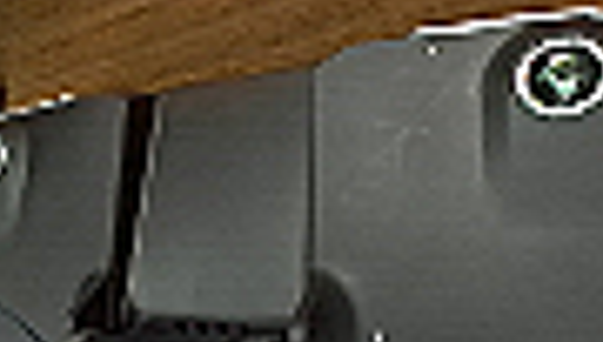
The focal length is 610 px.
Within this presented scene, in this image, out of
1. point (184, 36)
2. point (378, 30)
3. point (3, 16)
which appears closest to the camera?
point (378, 30)

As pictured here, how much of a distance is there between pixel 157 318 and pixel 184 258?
0.060 metres

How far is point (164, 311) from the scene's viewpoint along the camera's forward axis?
0.529 meters

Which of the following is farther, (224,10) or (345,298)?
(224,10)

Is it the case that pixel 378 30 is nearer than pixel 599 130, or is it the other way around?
pixel 599 130

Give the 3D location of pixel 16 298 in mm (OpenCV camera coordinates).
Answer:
(-282, 126, 559)

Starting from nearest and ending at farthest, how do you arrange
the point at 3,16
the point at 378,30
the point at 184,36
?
the point at 378,30
the point at 184,36
the point at 3,16

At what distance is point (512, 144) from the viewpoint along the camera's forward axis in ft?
1.461

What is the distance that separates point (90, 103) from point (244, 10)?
24.5cm

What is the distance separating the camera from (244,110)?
57.9 cm

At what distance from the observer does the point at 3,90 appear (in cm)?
93.7

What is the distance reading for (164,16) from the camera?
31.74 inches

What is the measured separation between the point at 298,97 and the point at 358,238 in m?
0.165

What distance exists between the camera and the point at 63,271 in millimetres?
545

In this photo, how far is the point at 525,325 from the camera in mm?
415

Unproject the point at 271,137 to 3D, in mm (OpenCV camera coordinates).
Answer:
(-29, -30, 557)

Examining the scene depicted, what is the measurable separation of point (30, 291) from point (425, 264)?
0.372m

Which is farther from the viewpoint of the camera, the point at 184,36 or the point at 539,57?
the point at 184,36

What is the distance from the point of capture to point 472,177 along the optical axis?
17.64 inches

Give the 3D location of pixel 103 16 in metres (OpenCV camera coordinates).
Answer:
(-0.281, -0.220, 0.846)

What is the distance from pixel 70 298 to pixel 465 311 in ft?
1.121

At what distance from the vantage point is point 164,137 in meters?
0.597

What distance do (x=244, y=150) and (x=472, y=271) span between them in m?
0.229
